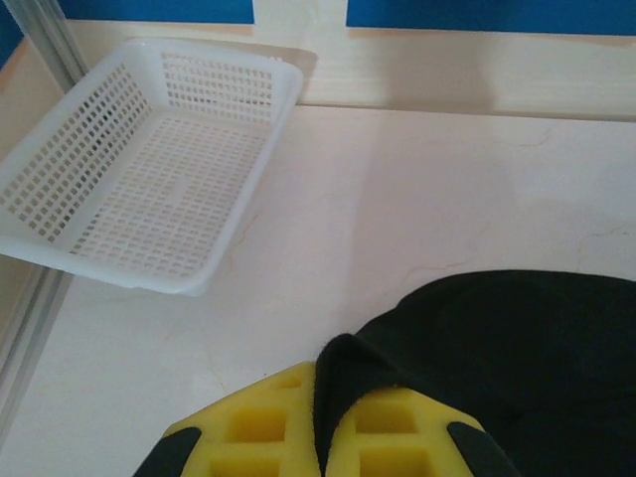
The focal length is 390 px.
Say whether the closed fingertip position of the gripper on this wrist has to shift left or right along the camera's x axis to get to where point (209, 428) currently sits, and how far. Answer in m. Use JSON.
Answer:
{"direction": "left", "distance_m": 0.019}

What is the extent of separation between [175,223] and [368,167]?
27.3 centimetres

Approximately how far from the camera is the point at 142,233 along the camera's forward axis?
1.578 feet

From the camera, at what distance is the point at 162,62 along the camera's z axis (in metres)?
0.546

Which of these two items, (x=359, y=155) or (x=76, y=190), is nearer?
(x=76, y=190)

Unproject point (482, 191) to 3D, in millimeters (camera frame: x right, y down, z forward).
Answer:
(228, -65, 543)

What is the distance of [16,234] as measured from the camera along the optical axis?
16.16 inches

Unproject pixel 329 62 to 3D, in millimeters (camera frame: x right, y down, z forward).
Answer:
(16, -259, 573)

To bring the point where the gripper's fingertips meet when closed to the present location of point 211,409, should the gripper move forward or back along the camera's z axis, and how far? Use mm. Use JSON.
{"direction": "back", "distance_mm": 24}

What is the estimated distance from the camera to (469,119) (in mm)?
624

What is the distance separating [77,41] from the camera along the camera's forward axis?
0.541m

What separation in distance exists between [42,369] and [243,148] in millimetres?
357

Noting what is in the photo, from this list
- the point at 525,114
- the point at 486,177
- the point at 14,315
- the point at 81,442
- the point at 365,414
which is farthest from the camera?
the point at 525,114

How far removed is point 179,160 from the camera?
0.546 meters

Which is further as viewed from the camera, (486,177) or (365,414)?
(486,177)

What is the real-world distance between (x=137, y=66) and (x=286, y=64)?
0.697ft

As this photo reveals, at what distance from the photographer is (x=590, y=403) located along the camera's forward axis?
37.1cm

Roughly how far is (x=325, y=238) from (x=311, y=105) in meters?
0.255

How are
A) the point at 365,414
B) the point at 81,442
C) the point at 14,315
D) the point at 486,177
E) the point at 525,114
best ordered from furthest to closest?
the point at 525,114, the point at 486,177, the point at 14,315, the point at 81,442, the point at 365,414

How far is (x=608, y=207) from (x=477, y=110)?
0.243 m

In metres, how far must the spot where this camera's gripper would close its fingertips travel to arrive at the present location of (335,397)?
0.021

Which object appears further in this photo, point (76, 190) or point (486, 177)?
point (486, 177)

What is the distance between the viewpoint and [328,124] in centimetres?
60.5

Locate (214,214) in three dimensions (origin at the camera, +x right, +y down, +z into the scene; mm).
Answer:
(-133, -30, 499)

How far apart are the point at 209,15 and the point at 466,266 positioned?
466 millimetres

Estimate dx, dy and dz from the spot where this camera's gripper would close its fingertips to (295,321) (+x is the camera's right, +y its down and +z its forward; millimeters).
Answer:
(-27, 57, 338)

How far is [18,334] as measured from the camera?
42.7 cm
